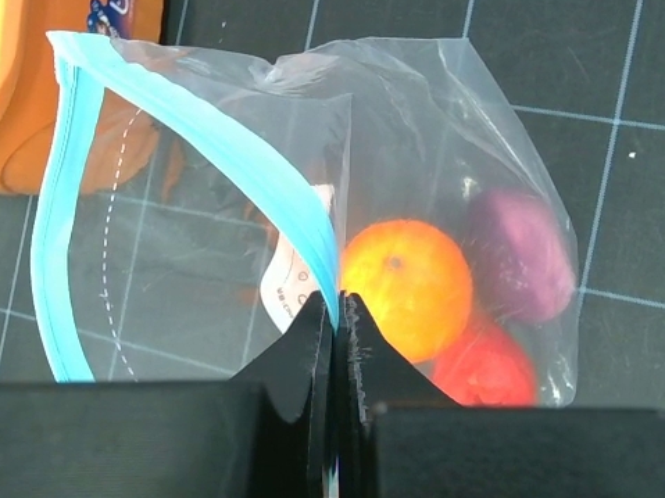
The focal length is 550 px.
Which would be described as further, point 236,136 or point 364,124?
point 364,124

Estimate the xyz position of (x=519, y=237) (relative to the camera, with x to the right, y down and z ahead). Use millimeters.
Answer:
(124, -7, 357)

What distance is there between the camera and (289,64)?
1.281ft

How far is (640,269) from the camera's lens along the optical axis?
331 mm

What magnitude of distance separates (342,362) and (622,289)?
0.968 feet

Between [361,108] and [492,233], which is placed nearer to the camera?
[492,233]

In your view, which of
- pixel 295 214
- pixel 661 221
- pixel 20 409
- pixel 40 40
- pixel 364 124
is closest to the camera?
pixel 20 409

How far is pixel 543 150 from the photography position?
1.140ft

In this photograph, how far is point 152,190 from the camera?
0.431 metres

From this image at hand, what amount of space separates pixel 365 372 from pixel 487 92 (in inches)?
12.31

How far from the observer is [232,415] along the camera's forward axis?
35 mm

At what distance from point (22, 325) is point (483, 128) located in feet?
1.276

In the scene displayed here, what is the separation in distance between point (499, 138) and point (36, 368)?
39.6 cm

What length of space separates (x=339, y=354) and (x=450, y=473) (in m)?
0.072

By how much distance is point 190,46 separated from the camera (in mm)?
410

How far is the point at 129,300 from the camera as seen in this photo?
0.441m

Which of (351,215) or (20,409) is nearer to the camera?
(20,409)

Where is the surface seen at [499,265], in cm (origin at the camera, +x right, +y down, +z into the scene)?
(11.1, 1.1, 35.9)

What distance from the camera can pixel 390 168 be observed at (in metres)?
0.380

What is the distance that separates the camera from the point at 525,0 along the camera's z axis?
1.158 ft

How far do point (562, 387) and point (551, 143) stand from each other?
0.515ft

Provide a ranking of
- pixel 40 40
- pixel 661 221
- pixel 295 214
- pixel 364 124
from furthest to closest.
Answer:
pixel 364 124 > pixel 661 221 > pixel 40 40 > pixel 295 214

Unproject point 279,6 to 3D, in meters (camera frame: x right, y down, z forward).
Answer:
(-0.039, -0.178, 0.396)
